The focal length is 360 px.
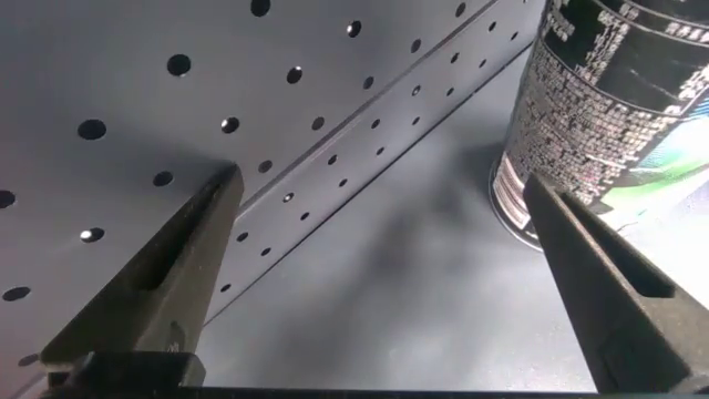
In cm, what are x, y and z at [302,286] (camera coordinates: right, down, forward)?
(-2.4, 3.8, 17.0)

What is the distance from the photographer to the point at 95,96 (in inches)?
3.09

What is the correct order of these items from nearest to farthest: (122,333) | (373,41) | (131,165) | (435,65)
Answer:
(122,333)
(131,165)
(373,41)
(435,65)

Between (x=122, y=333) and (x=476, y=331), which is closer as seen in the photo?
(x=122, y=333)

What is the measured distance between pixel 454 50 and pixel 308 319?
13.7cm

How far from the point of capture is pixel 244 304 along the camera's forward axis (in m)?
0.17

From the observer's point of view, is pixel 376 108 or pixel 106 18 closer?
pixel 106 18

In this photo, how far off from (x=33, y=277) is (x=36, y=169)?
0.04 meters

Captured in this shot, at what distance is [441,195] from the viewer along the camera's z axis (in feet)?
0.59

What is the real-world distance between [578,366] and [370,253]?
3.85 inches

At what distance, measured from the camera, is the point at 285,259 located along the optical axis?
0.18 metres

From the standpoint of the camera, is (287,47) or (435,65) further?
(435,65)

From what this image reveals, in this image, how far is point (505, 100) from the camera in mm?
200

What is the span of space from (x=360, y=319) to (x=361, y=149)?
0.250 ft

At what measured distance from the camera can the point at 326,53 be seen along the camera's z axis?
113 millimetres

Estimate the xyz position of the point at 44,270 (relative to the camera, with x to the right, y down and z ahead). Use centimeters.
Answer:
(-8.6, 1.8, 9.9)

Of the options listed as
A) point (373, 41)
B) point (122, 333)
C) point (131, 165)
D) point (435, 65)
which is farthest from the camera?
point (435, 65)

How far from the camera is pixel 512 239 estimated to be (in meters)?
0.17

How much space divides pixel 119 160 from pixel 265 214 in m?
0.06

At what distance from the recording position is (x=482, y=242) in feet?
0.56

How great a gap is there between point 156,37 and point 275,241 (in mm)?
104

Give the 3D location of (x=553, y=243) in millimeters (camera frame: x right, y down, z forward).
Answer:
(60, 12, 109)

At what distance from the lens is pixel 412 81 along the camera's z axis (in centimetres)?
15.5
